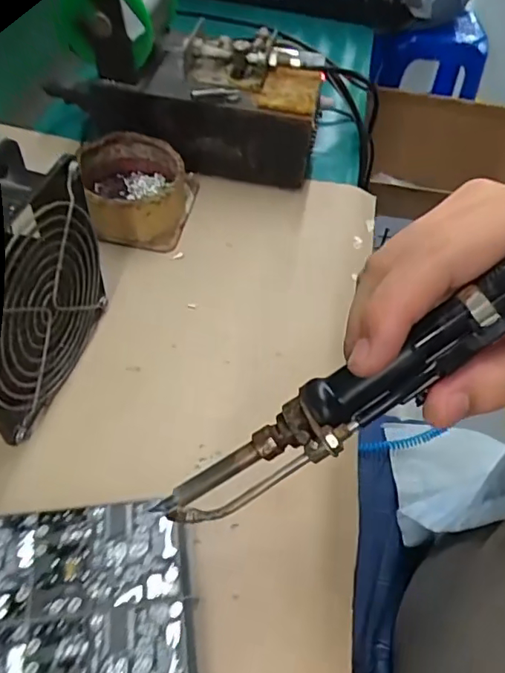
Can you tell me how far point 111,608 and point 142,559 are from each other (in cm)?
2.3

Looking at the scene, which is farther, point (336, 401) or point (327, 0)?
point (327, 0)

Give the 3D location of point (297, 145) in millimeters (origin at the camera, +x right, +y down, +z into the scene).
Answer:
(36, -154, 433)

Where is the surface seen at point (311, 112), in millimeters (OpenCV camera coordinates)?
(45, -172, 413)

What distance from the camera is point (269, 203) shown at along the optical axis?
460 mm

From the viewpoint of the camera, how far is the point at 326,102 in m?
0.501

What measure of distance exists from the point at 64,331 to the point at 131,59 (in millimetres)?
233

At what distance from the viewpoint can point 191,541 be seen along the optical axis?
28.0cm

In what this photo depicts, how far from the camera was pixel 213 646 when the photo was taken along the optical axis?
25.0 centimetres

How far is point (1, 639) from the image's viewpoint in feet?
0.722

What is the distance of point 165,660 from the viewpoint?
0.730 ft

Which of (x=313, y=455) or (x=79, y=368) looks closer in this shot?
(x=313, y=455)

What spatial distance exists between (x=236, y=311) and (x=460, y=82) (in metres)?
1.511

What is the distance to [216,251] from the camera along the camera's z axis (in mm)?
414

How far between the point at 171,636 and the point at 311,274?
0.261 metres

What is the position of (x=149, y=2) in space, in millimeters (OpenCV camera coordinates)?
(-84, -274, 440)

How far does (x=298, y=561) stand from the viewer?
277mm

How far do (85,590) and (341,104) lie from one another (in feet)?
1.586

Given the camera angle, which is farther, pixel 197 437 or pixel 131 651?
pixel 197 437

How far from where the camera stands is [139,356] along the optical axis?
1.145 feet

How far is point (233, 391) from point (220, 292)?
84mm

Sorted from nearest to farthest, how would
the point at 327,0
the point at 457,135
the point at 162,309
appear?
the point at 162,309 < the point at 327,0 < the point at 457,135

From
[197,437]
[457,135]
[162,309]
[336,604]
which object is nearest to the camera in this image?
[336,604]
